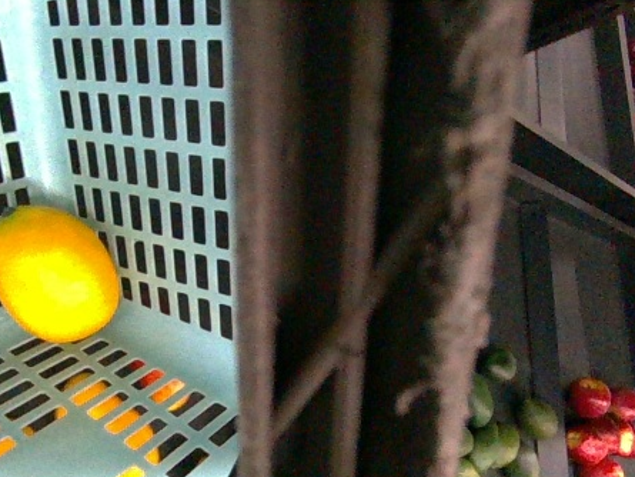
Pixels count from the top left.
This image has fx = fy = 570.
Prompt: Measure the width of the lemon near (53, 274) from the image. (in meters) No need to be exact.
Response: about 0.06 m

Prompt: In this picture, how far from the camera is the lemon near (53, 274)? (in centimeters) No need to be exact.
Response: about 28 cm

